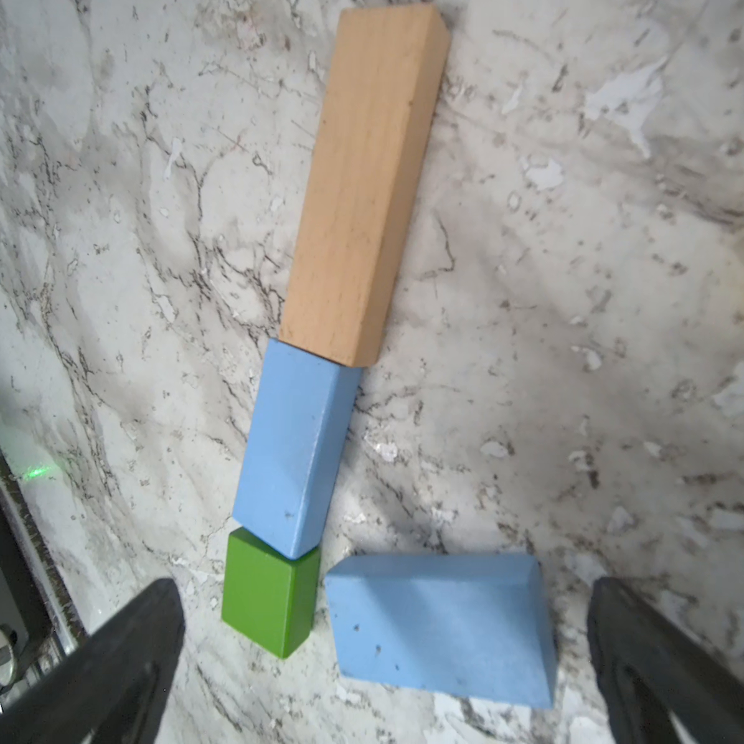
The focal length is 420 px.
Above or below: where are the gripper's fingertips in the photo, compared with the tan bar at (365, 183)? below
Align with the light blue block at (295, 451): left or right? left
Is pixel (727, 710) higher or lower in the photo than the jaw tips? lower
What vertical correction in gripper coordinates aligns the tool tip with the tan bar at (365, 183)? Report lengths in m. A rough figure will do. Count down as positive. -0.08
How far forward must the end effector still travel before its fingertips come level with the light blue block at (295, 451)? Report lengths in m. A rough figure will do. 0.04
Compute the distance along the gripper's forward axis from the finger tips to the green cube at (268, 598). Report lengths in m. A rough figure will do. 0.03
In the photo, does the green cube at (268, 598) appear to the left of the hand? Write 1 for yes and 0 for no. 1
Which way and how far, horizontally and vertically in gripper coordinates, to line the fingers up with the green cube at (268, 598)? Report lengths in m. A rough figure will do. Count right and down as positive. (-0.04, 0.04)
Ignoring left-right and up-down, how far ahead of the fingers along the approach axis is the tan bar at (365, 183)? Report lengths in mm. 62
